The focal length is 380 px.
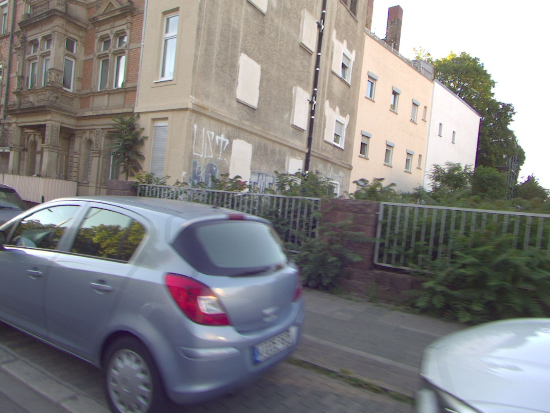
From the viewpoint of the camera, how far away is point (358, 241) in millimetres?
6605

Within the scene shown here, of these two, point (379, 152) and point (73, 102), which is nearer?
point (73, 102)

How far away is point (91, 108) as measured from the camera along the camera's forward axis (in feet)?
53.5

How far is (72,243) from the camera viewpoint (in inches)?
120

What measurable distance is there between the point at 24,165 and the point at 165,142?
34.8 feet

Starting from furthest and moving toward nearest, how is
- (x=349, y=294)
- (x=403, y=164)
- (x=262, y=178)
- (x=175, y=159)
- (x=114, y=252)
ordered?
(x=403, y=164), (x=262, y=178), (x=175, y=159), (x=349, y=294), (x=114, y=252)

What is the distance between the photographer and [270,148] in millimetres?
16796

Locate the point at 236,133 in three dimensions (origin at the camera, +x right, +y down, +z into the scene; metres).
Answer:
(-1.49, -2.69, 14.87)

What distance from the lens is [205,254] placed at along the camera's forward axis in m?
2.60

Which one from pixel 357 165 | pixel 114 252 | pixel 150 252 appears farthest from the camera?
pixel 357 165

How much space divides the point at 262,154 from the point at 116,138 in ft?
18.8

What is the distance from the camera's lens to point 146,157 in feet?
45.7

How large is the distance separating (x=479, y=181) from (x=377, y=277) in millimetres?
20788

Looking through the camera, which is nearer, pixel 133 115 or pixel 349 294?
pixel 349 294

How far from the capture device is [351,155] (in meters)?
23.9

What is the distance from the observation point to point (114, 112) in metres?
14.9

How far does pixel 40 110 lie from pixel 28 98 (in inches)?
80.9

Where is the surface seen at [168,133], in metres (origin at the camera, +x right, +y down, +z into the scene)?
(-3.67, -2.39, 13.30)

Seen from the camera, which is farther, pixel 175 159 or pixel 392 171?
pixel 392 171

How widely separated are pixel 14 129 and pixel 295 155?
13.0m

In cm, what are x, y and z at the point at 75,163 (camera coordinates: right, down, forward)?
(-860, -176, 1668)

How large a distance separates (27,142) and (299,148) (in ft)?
45.1

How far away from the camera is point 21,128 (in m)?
17.7
